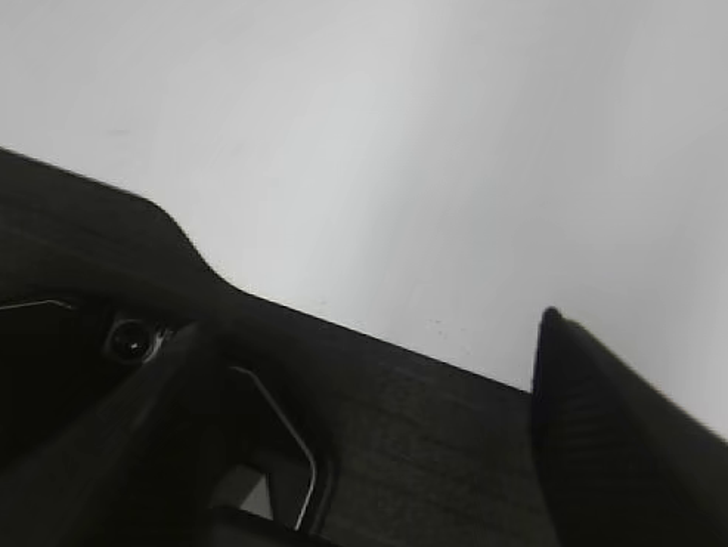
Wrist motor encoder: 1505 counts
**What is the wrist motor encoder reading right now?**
1505 counts

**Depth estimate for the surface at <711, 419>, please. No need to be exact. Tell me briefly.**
312 mm.

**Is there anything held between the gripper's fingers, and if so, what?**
Nothing

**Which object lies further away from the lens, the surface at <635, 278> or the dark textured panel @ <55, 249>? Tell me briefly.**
The dark textured panel @ <55, 249>.

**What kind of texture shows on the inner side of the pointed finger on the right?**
Fine parallel ridges

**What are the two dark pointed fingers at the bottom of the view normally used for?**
They are used to grip and pick up objects.

